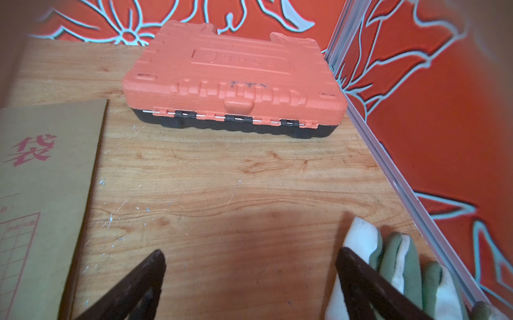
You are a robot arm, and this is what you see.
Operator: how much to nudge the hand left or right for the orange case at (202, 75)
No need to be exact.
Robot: Left: 6 centimetres
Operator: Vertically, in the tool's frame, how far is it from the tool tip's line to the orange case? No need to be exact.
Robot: Up: 7 centimetres
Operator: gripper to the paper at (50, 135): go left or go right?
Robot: Left
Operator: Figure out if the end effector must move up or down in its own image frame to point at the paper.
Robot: Up
